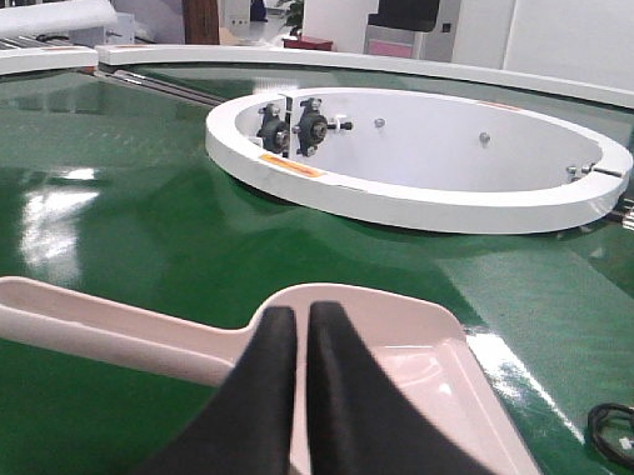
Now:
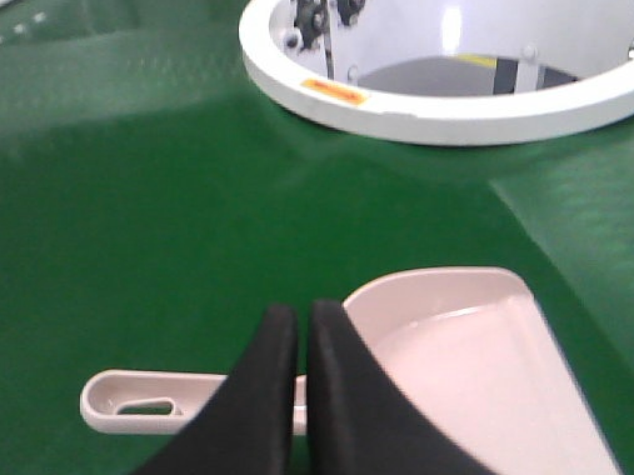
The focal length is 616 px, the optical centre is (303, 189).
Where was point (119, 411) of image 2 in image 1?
[19, 328]
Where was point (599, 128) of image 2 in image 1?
[534, 235]
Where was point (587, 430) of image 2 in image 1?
[522, 457]
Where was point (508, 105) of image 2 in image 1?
[451, 197]
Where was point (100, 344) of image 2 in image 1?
hidden
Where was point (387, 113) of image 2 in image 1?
[339, 187]
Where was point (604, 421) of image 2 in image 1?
[540, 455]
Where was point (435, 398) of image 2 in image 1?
hidden
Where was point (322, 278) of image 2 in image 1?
[255, 307]
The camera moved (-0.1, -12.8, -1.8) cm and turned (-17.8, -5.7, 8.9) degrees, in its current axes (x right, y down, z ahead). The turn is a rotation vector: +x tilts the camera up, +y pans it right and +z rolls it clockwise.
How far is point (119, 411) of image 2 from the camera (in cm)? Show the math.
Match in image 1: (19, 328)
Lens distortion: small
Corrected for the turn = (19, 328) rotated by (17.8, 5.7, -8.9) degrees = (106, 168)
Disparity in y = 168 - 411 = -243 px
Pixels from centre = 168 - 189 = -21 px
Depth = (focal length * move down - pixels from centre * move ahead) / disparity = (616 * (-12.8) - (-21) * (-1.8)) / (-243) = (-7884.8 - 37.8) / (-243) = -7922.6 / (-243) = 32.6 cm
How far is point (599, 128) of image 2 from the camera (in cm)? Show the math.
Match in image 1: (534, 235)
Lens distortion: small
Corrected for the turn = (534, 235) rotated by (17.8, 5.7, -8.9) degrees = (606, -6)
Disparity in y = -6 - 128 = -134 px
Pixels from centre = -6 - 189 = -195 px
Depth = (focal length * move down - pixels from centre * move ahead) / disparity = (616 * (-12.8) - (-195) * (-1.8)) / (-134) = (-7884.8 - 351) / (-134) = -8235.8 / (-134) = 61.5 cm
